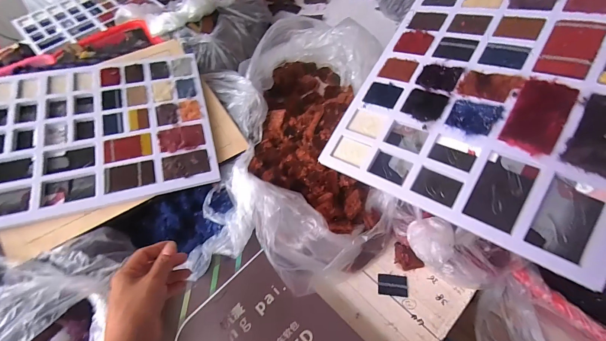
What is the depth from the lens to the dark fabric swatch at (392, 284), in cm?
56.1
